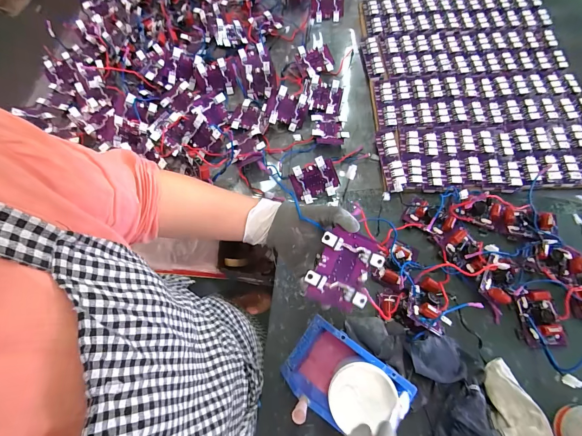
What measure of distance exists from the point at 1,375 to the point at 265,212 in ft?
0.958

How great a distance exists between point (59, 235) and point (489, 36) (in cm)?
102.5

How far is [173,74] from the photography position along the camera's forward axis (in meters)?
0.766

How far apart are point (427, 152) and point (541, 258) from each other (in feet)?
0.968

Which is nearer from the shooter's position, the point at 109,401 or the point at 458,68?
the point at 109,401

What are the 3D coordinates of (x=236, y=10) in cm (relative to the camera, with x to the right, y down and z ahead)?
(-16.7, -63.6, 91.1)

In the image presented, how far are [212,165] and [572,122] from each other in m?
0.815

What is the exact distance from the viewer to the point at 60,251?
18.7cm

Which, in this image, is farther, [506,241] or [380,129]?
[380,129]

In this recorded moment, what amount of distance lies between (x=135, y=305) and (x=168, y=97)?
67.0cm

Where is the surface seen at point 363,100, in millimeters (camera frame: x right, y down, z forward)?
(188, -305, 774)

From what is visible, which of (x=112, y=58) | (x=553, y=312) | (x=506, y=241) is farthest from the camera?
(x=112, y=58)

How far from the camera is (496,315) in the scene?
53.5 cm

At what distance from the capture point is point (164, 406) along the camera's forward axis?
213 mm

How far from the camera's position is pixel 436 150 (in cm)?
67.0

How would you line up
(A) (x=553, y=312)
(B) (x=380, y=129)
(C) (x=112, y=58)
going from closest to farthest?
(A) (x=553, y=312)
(B) (x=380, y=129)
(C) (x=112, y=58)

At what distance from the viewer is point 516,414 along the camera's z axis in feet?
1.459

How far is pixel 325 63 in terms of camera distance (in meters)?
0.792

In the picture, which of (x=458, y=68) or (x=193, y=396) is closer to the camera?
(x=193, y=396)

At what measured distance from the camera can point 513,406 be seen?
0.450 meters

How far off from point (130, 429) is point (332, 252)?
25.4cm

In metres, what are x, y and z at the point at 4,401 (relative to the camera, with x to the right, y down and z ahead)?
(-0.139, 0.089, 0.144)

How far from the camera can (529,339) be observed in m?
0.516
